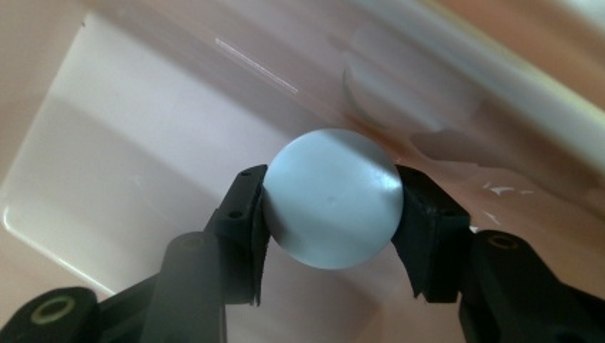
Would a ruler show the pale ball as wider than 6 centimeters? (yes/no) No.
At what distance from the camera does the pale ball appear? ~8.7 centimeters.
